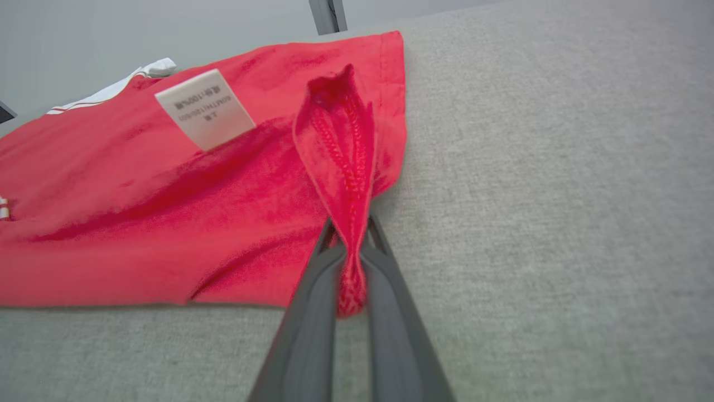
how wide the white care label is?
0.033 meters.
